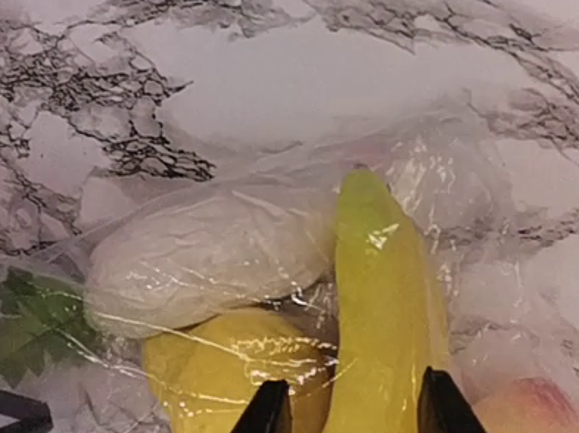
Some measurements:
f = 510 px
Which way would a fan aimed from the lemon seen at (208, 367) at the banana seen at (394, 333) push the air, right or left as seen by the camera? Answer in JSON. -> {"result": "right"}
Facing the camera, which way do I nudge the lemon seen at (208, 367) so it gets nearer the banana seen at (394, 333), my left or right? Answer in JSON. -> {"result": "left"}
